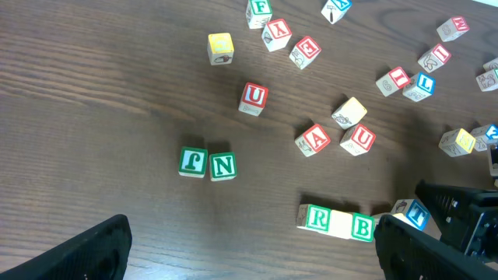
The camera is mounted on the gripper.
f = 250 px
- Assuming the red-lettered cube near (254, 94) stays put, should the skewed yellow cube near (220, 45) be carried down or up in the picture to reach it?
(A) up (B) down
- (B) down
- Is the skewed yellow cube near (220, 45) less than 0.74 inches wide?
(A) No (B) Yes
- (A) No
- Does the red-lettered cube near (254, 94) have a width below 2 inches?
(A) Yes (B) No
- (A) Yes
